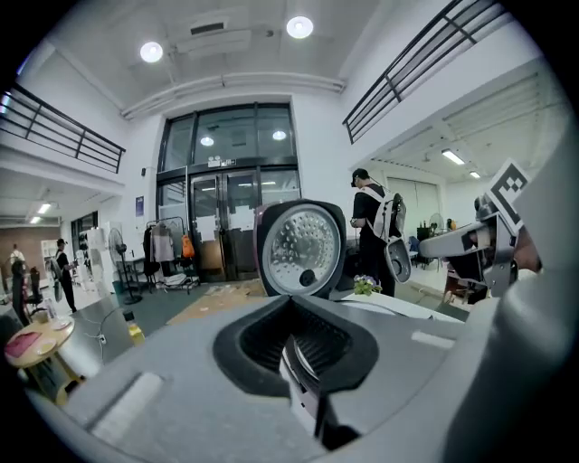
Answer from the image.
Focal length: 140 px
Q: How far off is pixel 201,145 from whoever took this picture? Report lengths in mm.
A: It's about 2672 millimetres away.
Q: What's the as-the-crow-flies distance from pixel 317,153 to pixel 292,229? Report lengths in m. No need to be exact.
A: Best guess: 3.02 metres.
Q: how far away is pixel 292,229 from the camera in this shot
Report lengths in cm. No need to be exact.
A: Pixel 292,229 sits about 30 centimetres away.
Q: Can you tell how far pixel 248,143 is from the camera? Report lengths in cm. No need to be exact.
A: The depth is 283 centimetres.
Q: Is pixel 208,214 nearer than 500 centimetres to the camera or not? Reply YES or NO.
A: YES
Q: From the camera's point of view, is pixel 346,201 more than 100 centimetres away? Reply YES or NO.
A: YES
